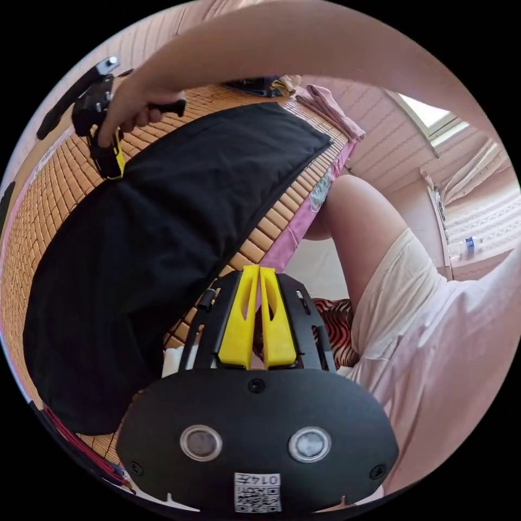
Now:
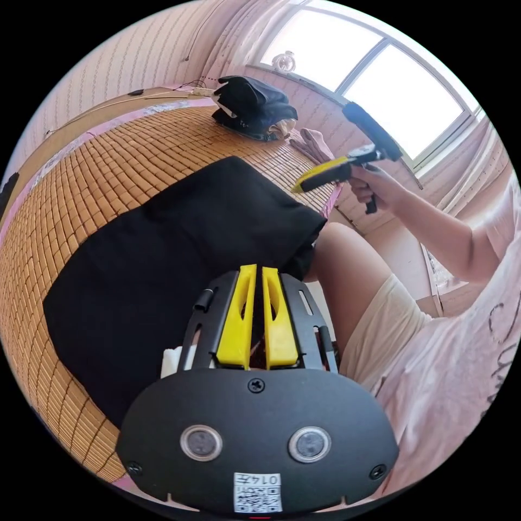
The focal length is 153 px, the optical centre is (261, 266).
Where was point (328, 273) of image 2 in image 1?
[340, 225]
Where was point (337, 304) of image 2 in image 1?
[350, 256]
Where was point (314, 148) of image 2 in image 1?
[322, 104]
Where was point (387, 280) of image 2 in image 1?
[403, 233]
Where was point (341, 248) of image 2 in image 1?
[354, 199]
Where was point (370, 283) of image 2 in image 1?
[386, 235]
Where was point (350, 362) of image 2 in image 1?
[364, 318]
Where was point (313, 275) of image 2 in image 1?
[326, 229]
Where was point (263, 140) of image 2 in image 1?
[266, 96]
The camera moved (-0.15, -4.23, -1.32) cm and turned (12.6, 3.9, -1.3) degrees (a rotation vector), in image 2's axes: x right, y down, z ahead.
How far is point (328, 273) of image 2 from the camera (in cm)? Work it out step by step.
In image 1: (340, 225)
Lens distortion: too large to triangulate
Depth by eye: about 43.4 cm
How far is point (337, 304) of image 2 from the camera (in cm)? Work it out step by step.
In image 1: (350, 256)
Lens distortion: too large to triangulate
Depth by eye: about 38.2 cm
